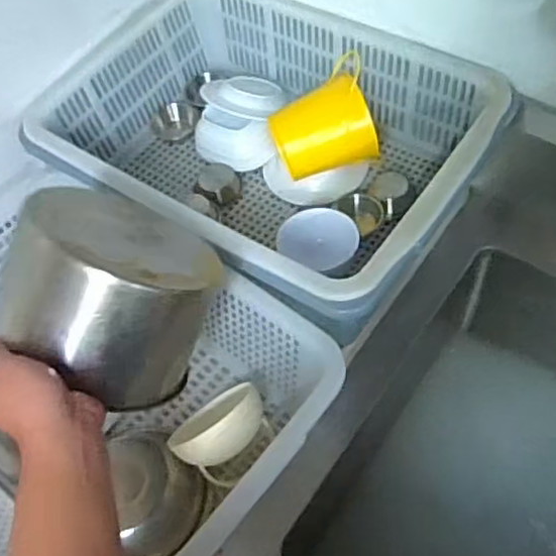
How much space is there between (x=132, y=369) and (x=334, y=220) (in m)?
0.322

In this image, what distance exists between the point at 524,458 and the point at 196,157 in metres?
0.675

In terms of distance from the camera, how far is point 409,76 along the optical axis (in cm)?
84.6

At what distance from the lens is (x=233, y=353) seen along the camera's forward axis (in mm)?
786

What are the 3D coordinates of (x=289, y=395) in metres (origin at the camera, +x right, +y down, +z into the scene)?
(0.013, 0.138, 0.746)

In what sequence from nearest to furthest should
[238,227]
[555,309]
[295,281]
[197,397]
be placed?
[295,281]
[197,397]
[238,227]
[555,309]

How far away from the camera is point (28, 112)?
0.837 m

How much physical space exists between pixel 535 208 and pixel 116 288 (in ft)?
1.917

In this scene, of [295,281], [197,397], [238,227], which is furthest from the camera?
[238,227]

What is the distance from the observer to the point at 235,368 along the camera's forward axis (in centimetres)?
78.8

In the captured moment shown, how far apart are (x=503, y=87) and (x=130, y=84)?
502mm

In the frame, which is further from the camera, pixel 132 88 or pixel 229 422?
pixel 132 88

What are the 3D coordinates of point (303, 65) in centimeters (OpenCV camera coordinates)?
(3.8, -30.3, 95.6)

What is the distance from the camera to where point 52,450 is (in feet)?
1.526

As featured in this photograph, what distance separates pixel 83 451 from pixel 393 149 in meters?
0.617

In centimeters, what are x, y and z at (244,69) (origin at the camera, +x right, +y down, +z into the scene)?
(-5.0, -32.1, 104.1)

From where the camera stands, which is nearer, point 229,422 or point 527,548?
point 229,422

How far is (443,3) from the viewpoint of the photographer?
30.19 inches

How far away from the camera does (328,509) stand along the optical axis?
2.803 ft

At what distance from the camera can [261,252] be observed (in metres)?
0.669

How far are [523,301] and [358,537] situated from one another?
1.477 ft

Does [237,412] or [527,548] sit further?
[527,548]

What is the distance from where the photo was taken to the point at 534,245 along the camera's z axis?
2.831 feet
